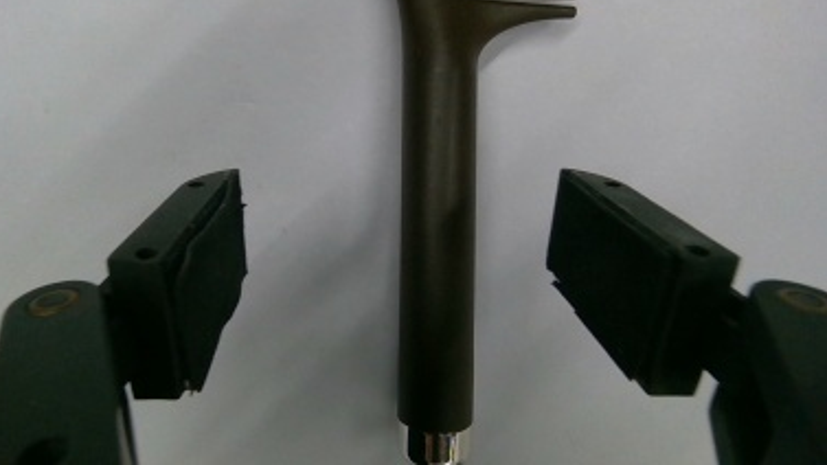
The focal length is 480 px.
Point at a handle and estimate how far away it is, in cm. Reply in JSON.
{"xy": [437, 152], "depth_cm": 11.8}
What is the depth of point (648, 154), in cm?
13.3
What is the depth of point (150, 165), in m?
0.130
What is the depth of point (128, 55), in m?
0.128
